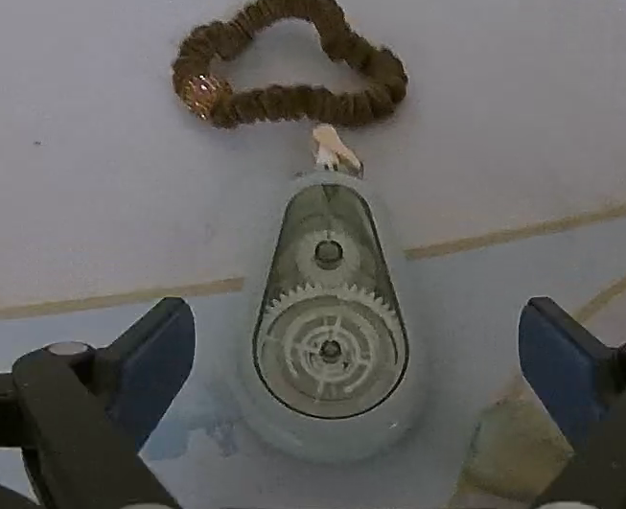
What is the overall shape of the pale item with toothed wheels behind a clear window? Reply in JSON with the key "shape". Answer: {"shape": "teardrop"}
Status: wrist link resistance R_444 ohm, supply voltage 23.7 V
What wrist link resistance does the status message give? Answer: R_444 ohm
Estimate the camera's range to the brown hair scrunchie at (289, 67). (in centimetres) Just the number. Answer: 25.5
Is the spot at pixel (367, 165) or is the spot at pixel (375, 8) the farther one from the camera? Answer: spot at pixel (375, 8)
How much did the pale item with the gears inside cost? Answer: The photo can't tell me what it cost.
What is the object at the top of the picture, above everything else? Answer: A brown hair scrunchie
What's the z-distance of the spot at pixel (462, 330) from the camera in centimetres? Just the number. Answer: 20.1
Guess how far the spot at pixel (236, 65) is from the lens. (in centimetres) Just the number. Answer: 25.6
